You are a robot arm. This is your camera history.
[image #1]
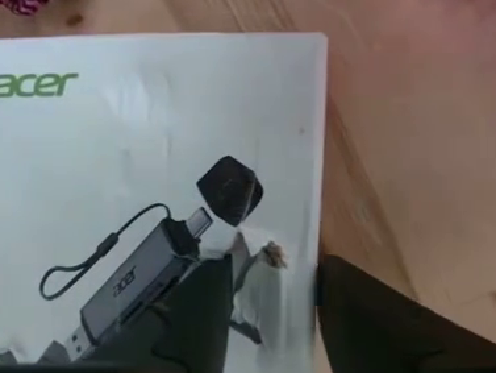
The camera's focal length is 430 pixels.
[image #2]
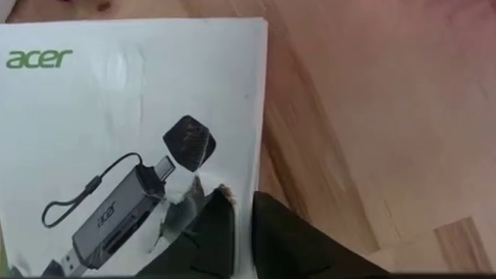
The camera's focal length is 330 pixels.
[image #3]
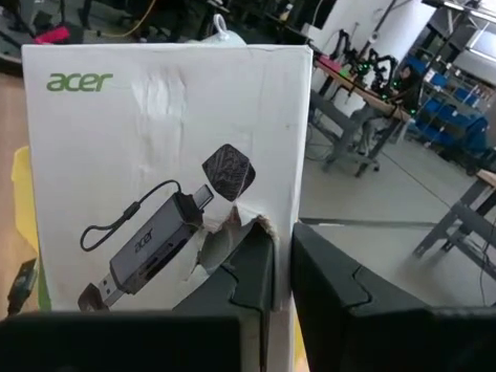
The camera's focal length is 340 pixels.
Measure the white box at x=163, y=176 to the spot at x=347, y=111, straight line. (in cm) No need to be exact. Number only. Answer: 367
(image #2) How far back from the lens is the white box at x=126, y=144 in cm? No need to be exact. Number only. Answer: 10
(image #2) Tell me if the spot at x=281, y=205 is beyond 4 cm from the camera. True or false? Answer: true
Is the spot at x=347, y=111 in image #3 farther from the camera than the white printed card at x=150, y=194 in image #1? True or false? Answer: true
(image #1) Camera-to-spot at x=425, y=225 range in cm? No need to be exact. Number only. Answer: 11
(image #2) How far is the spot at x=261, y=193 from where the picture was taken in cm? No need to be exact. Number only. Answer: 10
